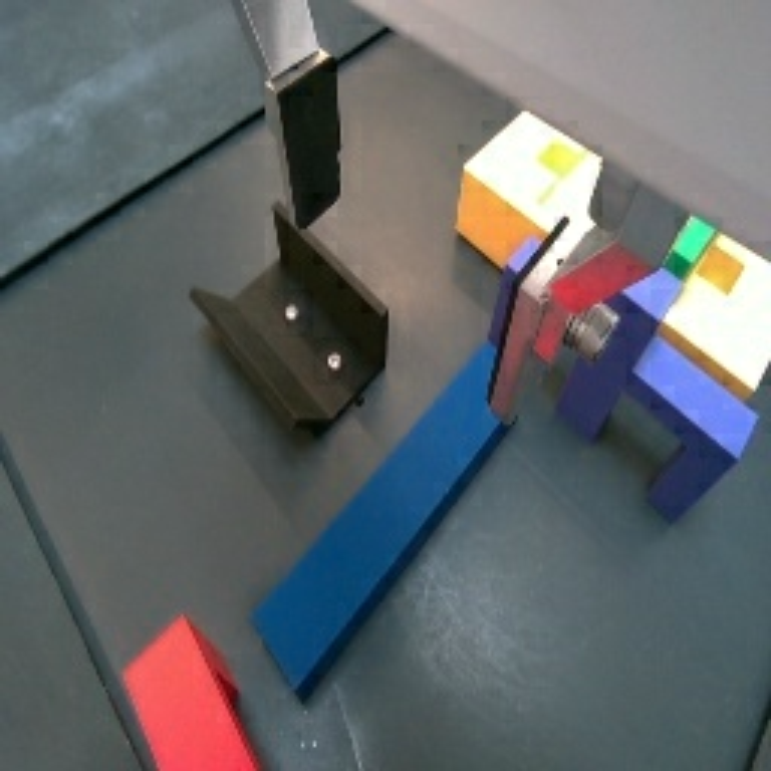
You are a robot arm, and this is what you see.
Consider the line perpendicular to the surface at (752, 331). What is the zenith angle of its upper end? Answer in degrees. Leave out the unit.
3
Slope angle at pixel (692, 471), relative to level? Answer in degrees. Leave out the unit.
89
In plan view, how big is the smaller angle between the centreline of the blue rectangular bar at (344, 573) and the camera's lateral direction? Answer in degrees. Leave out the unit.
45
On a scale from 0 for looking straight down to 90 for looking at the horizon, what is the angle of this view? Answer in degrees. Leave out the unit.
34
